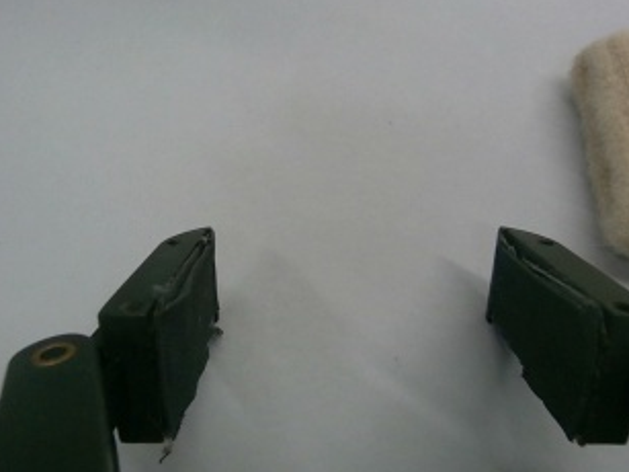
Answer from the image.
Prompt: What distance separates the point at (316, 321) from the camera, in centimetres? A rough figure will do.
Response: It's about 11 centimetres away.

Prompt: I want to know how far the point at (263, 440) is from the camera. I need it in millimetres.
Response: 96 millimetres from the camera.

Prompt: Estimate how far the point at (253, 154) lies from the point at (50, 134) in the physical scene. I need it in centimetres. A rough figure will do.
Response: Best guess: 7 centimetres.

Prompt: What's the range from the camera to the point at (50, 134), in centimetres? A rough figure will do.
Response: Somewhere near 14 centimetres.

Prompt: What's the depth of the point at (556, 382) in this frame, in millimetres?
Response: 71 millimetres.

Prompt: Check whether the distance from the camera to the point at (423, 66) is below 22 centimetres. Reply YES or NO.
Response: YES

